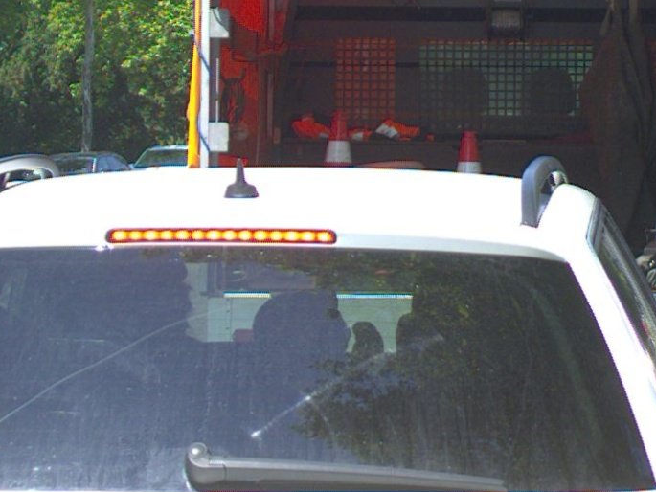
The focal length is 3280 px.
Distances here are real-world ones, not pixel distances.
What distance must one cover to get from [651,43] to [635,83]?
0.19 m

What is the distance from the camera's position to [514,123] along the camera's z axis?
15003 millimetres

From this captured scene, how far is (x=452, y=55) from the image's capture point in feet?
49.1

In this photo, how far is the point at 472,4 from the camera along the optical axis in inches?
590

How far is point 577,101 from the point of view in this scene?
15.0 m

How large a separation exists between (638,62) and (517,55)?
154 cm

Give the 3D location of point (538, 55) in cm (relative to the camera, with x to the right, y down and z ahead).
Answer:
(96, -86, 1489)

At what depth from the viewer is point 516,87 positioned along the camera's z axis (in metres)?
15.0

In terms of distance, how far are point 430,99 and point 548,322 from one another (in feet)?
34.5

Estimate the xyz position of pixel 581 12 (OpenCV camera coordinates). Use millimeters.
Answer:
(1156, -1058, 14918)

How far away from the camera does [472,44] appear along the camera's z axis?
1501 centimetres

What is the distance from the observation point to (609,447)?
14.5ft

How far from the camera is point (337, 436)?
604 centimetres

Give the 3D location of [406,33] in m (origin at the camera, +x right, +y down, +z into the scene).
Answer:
(0.36, -0.97, 15.06)

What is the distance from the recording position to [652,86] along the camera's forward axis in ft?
44.2
